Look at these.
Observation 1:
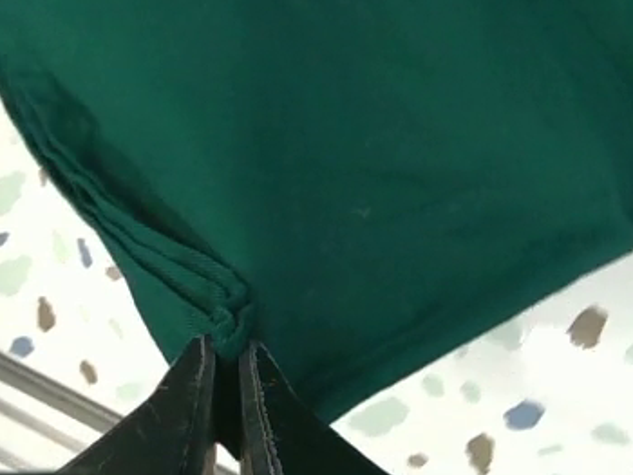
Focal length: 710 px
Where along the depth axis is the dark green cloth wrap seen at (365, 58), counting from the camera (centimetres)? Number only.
25.4

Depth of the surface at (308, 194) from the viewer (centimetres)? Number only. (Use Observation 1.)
24.8

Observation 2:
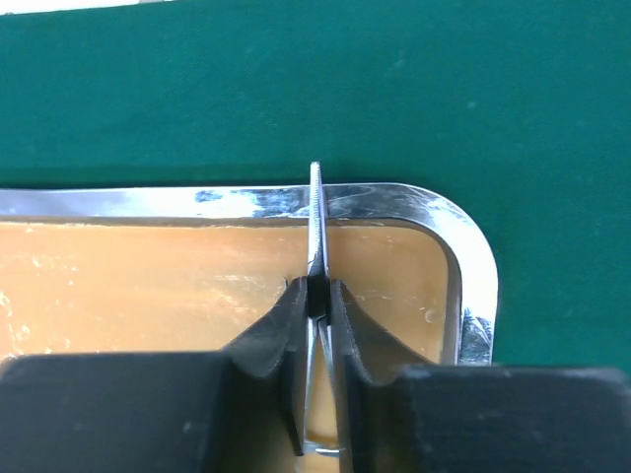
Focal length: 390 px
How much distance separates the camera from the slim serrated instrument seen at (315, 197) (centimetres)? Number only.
14.0

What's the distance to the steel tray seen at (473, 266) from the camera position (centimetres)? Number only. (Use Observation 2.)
13.8

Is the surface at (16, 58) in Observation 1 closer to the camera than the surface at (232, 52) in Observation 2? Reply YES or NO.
NO

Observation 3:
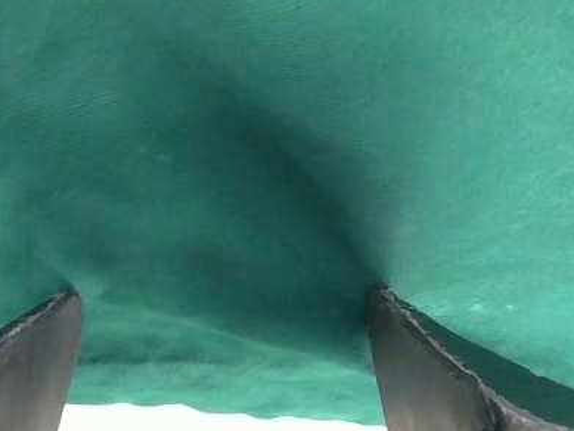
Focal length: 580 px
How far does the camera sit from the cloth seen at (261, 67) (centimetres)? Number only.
11.0

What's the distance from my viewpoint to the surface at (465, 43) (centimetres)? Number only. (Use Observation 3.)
11.0

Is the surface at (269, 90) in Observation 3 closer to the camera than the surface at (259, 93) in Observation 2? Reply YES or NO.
YES

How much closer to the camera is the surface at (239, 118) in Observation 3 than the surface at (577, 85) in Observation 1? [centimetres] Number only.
15.0

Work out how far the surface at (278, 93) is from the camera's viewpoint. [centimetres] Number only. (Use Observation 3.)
11.4

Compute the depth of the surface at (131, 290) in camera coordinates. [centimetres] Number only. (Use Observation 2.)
17.4

